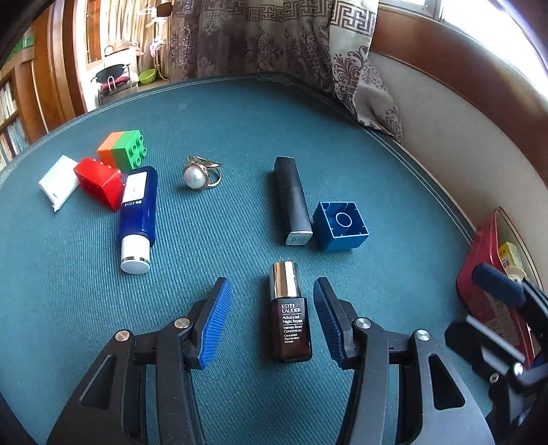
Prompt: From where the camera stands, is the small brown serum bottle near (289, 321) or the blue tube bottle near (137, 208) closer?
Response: The small brown serum bottle

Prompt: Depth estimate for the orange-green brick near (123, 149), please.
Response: 14.6 cm

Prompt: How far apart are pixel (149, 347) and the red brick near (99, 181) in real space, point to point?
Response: 13.2 cm

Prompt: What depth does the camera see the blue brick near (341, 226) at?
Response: 14.0 cm

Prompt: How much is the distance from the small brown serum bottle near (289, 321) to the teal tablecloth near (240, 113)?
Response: 26.4 cm

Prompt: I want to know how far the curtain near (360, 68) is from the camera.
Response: 21.5 cm

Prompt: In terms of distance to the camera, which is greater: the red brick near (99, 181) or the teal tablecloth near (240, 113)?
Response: The teal tablecloth

